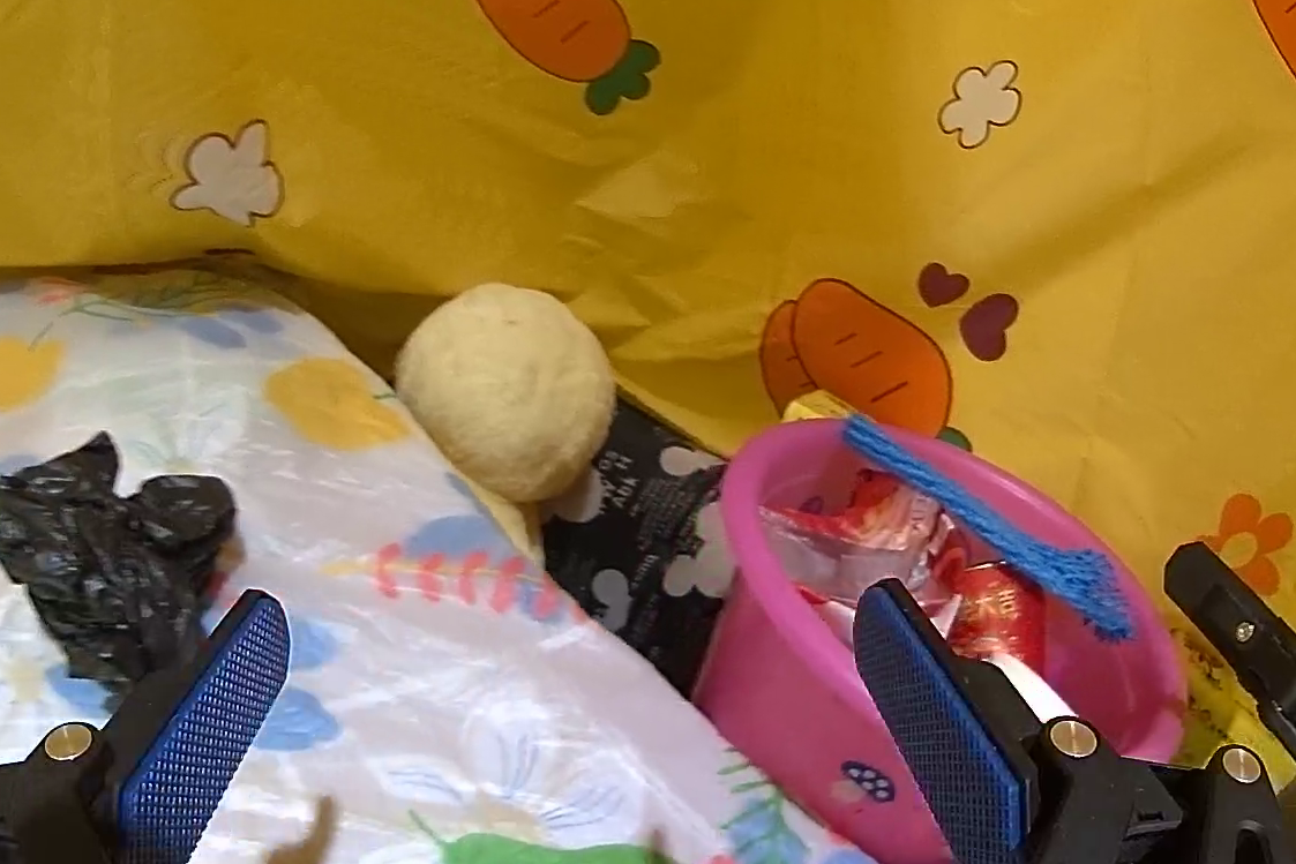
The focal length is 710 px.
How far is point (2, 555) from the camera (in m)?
0.162
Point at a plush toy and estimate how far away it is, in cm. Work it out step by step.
Pixel: (507, 377)
Endpoints: (434, 310), (588, 463)
Apparent size = sqrt((588 - 434)^2 + (463 - 310)^2) = 217 px
Actual size ≈ 13.8 cm
Distance from the camera = focal length * actual size / apparent size = 710 * 13.8 / 217 = 45.2 cm
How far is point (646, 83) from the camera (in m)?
0.502
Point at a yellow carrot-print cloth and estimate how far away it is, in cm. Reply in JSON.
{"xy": [1019, 59], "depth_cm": 35.9}
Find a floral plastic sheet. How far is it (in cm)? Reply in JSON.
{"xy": [462, 746], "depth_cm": 22.0}
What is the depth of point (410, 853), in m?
0.181
